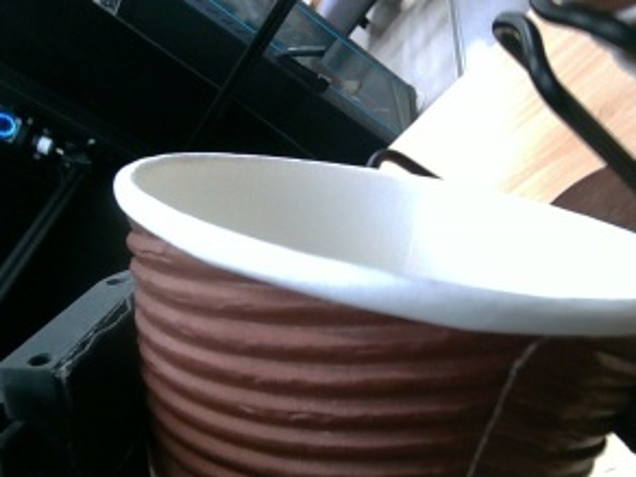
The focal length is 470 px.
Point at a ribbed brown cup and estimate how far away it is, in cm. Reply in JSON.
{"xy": [332, 408], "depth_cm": 5.5}
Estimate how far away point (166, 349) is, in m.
0.062
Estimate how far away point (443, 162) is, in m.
0.432
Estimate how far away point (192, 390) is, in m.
0.061
